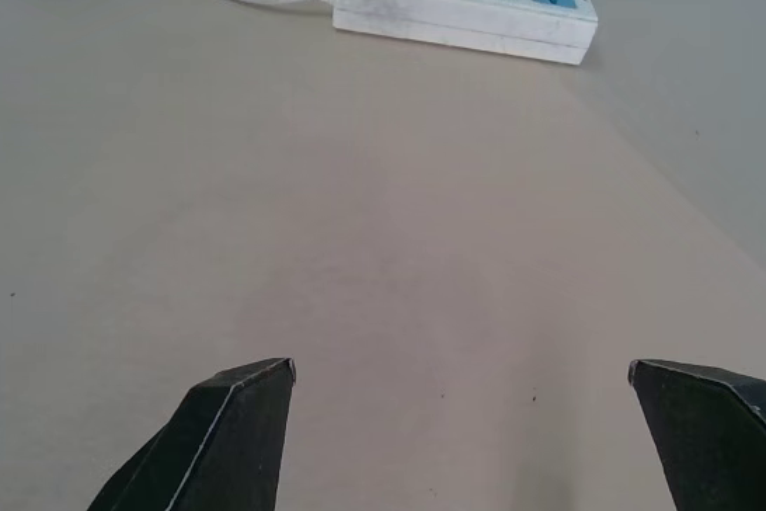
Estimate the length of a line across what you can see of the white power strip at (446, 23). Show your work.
True span ≈ 17.4 cm
Endpoints: (334, 23), (596, 23)
Apparent span = 596 - 334 = 262 px
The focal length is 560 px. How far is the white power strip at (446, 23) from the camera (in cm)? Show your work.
Distance from the camera = focal length · true span / apparent span = 560 · 17.4 / 262 = 37.2 cm
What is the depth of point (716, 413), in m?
0.077
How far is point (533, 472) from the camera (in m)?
0.210
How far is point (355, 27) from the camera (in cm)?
35.4
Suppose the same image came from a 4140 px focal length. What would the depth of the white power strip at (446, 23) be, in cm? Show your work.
Distance from the camera = focal length · true span / apparent span = 4140 · 17.4 / 262 = 274.9 cm
